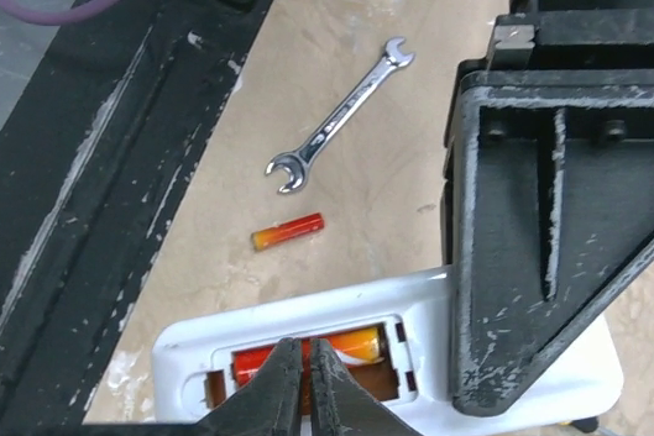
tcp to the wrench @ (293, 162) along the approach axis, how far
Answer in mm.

185 mm.

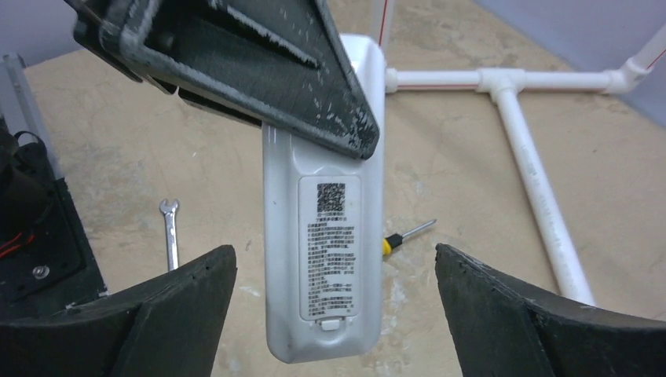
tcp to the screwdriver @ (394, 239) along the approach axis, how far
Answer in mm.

132 mm.

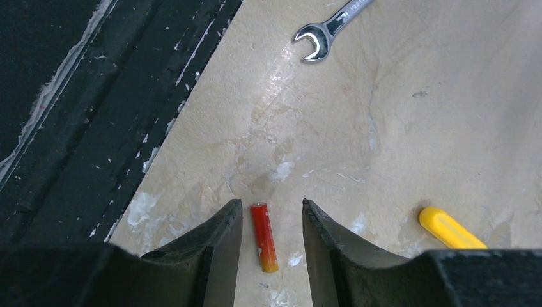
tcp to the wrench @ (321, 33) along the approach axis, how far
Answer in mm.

101 mm.

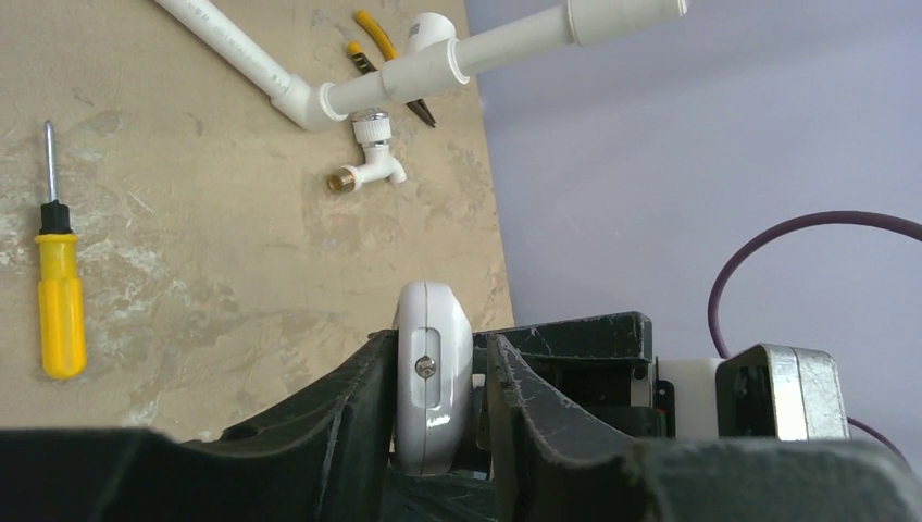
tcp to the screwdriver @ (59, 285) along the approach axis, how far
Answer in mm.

84 mm.

